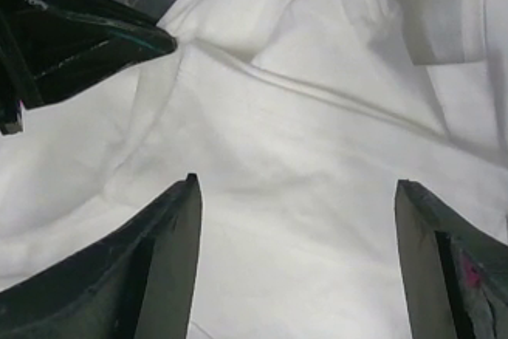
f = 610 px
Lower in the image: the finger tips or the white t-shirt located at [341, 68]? The finger tips
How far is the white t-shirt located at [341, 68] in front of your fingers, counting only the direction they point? ~0.126 meters
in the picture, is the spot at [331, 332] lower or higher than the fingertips Lower
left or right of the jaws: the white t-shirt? Right
